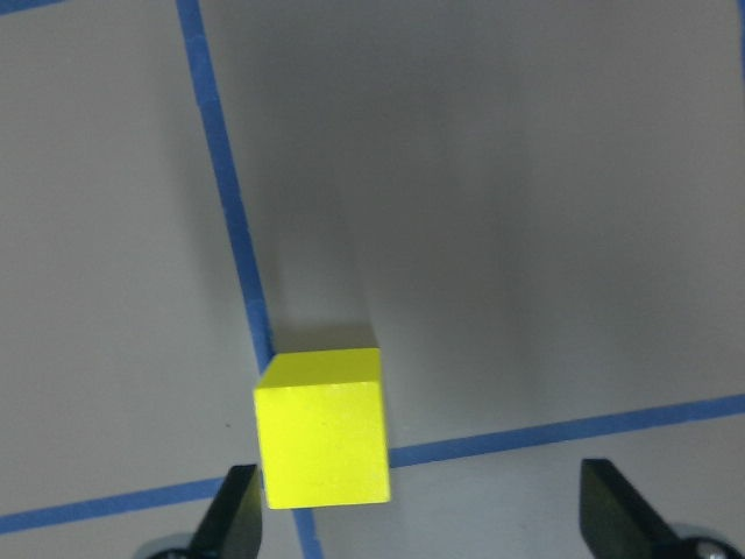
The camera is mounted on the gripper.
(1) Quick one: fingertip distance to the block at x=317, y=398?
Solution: 6.3 centimeters, roughly.
